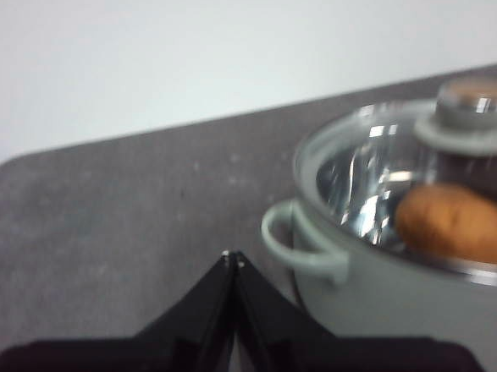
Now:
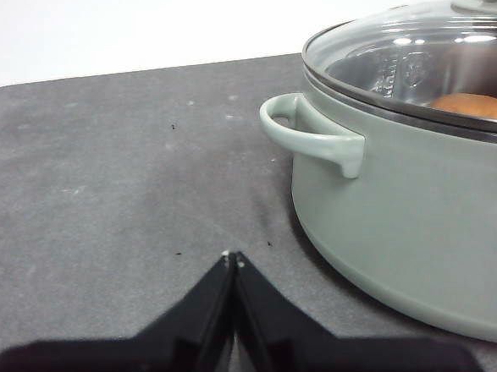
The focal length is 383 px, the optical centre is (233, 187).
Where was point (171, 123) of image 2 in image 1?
[180, 189]
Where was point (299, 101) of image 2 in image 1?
[294, 212]
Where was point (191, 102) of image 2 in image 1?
[197, 165]
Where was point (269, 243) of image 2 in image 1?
hidden
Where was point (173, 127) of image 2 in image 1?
[182, 194]
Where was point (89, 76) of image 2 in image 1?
[100, 140]
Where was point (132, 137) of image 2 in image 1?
[146, 207]
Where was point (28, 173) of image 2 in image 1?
[55, 252]
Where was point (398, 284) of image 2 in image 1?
hidden
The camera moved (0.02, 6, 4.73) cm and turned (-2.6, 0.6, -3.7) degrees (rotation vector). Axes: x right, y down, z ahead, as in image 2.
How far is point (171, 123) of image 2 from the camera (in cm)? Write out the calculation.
Same point in image 1: (180, 189)
Lens distortion: small
With the camera's turn undone = (180, 189) rotated by (2.6, -0.6, 3.7) degrees = (176, 168)
Disparity in y = 168 − 123 = 45 px
Pixels from centre = 168 − 187 = -19 px
Depth = (focal length × move down − pixels from centre × move ahead) ÷ disparity = (383 × 6 − (-19) × 4.73) ÷ 45 = (2298 − (-89.87)) ÷ 45 = 2387.87 ÷ 45 = 53.1 cm
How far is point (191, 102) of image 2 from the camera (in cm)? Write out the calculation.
Same point in image 1: (197, 165)
Lens distortion: small
With the camera's turn undone = (197, 165) rotated by (2.6, -0.6, 3.7) degrees = (195, 145)
Disparity in y = 145 − 102 = 43 px
Pixels from centre = 145 − 187 = -42 px
Depth = (focal length × move down − pixels from centre × move ahead) ÷ disparity = (383 × 6 − (-42) × 4.73) ÷ 43 = (2298 − (-198.66)) ÷ 43 = 2496.66 ÷ 43 = 58.1 cm
